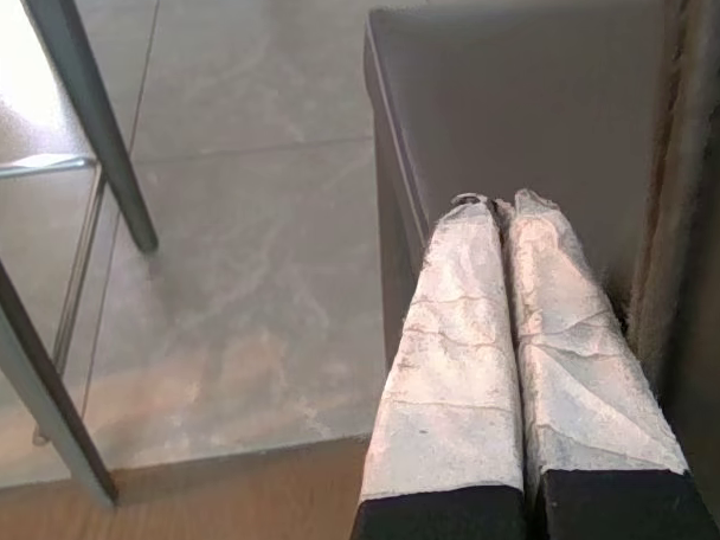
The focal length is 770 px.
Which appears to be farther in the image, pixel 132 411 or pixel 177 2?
pixel 177 2

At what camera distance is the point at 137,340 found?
1107 mm

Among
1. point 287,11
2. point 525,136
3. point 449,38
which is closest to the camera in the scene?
point 525,136

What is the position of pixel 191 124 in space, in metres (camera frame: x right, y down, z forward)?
(-0.315, -0.275, 1.492)

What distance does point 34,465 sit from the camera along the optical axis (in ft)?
3.175

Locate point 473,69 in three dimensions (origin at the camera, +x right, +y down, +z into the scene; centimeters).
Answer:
(6.6, -11.6, 44.0)

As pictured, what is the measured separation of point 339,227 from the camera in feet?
4.089

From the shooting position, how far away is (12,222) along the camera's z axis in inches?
51.50

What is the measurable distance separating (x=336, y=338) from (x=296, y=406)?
123 millimetres

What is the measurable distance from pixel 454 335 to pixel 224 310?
3.453 ft

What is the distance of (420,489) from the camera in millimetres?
83

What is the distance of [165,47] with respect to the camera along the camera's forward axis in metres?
1.714

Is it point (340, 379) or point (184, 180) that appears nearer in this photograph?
point (340, 379)

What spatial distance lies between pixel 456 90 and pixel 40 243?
1.008 meters

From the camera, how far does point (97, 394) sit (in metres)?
1.043

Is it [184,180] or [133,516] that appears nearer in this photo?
[133,516]

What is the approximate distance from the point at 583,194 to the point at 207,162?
112.4cm

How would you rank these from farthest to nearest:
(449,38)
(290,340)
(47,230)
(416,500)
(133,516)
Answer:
(47,230) → (290,340) → (133,516) → (449,38) → (416,500)

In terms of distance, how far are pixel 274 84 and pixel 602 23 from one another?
3.826ft

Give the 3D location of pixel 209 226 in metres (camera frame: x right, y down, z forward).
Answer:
(-0.239, -0.070, 1.270)

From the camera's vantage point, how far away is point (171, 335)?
3.629 ft

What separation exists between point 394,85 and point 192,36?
1.424 m

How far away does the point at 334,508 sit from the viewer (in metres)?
0.896
